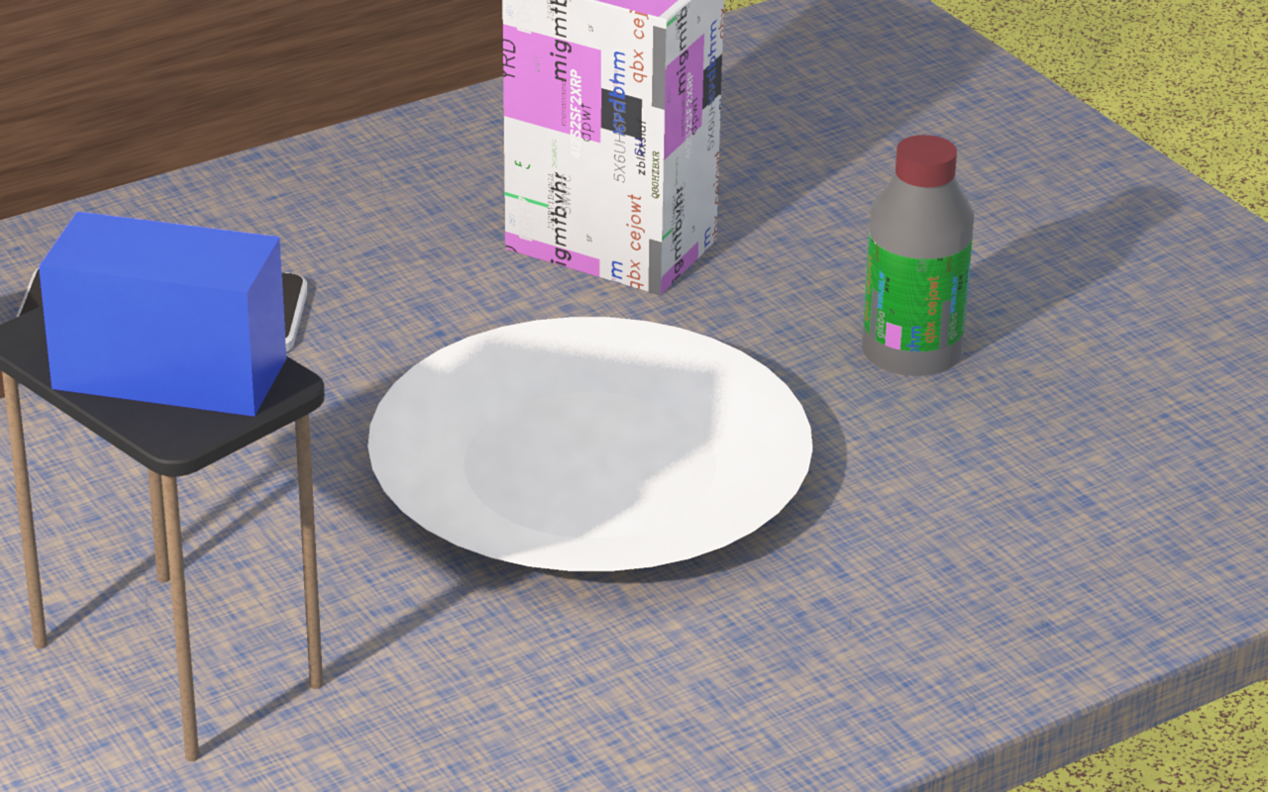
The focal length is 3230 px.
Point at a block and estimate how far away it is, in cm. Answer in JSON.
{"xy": [164, 313], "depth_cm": 130.8}
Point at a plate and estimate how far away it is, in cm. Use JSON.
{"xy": [589, 444], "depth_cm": 159.3}
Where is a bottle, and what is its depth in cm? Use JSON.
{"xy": [918, 262], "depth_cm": 161.5}
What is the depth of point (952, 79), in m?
1.916
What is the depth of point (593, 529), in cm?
153.4
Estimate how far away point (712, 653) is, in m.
1.464
